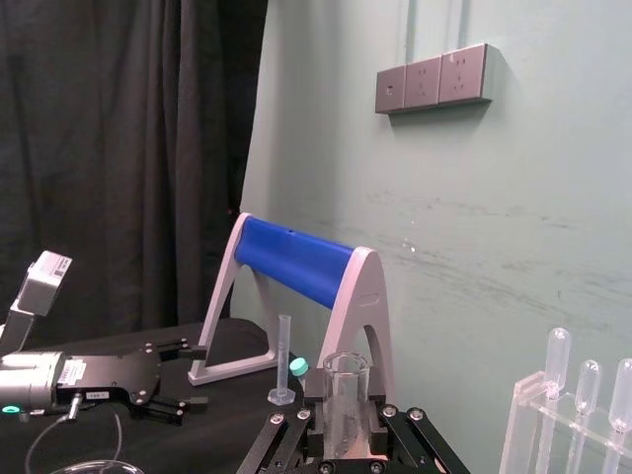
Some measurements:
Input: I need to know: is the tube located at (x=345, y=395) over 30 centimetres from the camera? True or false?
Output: false
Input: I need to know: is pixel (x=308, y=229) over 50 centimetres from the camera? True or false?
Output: true
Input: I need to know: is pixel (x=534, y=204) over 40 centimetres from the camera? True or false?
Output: true
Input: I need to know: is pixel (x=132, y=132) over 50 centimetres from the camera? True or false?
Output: true
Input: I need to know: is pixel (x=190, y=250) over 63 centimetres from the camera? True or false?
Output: true
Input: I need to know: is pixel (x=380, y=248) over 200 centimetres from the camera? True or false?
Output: false
